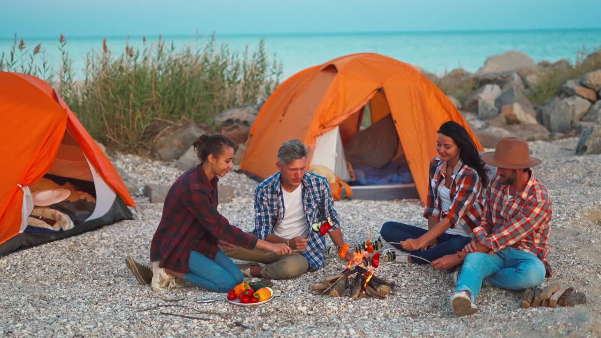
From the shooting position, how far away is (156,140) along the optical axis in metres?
8.88

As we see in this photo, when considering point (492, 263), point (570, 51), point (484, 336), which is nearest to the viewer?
point (484, 336)

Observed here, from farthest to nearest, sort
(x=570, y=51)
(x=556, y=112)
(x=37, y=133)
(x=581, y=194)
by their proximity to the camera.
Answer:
1. (x=570, y=51)
2. (x=556, y=112)
3. (x=581, y=194)
4. (x=37, y=133)

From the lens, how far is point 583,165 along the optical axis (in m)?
7.73

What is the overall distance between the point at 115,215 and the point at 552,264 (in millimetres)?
4265

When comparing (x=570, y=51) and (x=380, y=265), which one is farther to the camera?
(x=570, y=51)

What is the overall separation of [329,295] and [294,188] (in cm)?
89

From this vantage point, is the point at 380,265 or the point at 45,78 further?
the point at 45,78

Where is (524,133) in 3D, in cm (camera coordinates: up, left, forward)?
(72, -456, 1130)

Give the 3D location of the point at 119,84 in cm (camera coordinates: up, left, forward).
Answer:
(127, 272, 837)

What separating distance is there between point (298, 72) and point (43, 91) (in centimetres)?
387

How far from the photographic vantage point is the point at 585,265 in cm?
414

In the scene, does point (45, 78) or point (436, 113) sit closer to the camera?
point (436, 113)

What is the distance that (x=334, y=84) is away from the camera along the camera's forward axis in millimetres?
7117

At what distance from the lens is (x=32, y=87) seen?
5.50 meters

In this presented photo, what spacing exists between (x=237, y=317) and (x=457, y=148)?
1.97 metres

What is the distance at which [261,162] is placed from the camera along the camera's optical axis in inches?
306

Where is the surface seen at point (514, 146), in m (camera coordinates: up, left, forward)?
(0.15, -1.42, 3.68)

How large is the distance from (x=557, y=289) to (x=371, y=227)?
228 centimetres

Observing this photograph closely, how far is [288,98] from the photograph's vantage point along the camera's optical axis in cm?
782

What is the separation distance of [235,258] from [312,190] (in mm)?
865

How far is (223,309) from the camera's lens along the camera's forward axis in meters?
3.60

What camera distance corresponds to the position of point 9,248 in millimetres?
4934
